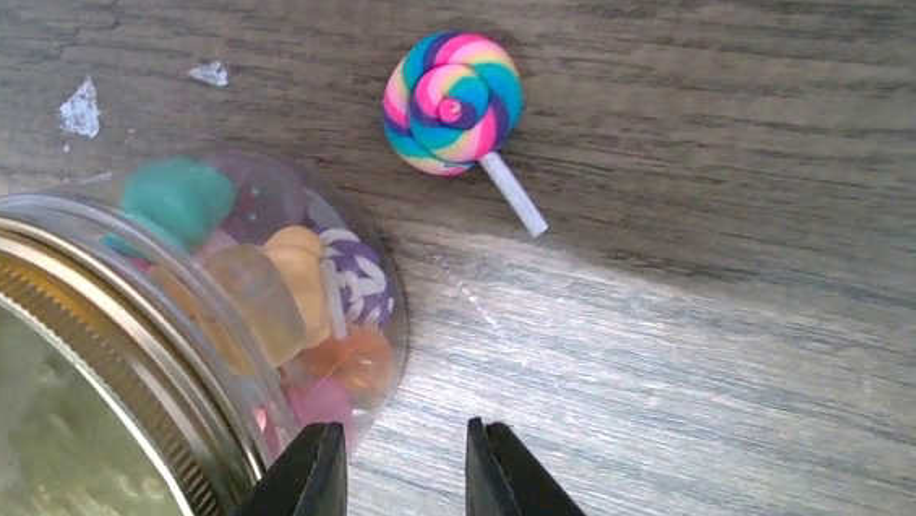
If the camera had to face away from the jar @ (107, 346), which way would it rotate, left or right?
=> right
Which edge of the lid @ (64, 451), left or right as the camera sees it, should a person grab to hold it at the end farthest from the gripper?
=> left
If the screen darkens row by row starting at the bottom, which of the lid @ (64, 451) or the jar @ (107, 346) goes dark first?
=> the lid
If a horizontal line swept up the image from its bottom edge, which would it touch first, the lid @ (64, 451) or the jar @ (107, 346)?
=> the lid
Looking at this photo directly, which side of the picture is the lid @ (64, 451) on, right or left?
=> left
